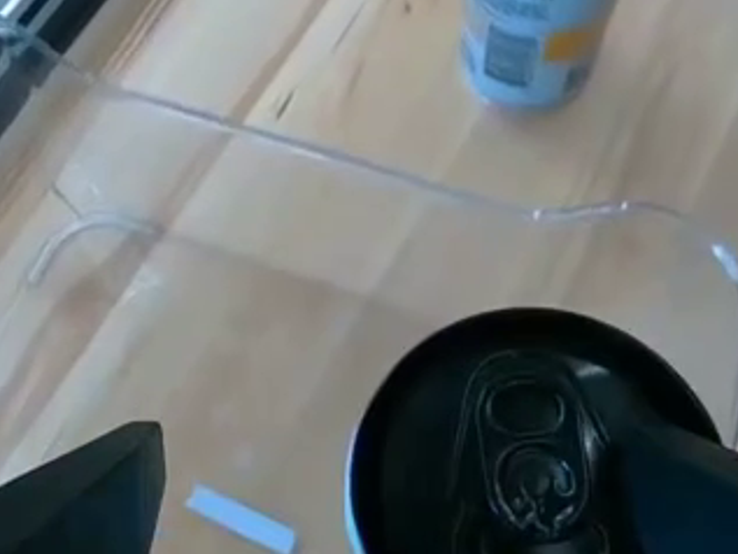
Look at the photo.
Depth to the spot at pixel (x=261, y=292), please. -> 11.6 inches
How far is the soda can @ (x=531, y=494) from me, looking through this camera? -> 4.2 inches
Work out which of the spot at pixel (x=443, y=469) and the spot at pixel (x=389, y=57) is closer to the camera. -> the spot at pixel (x=443, y=469)
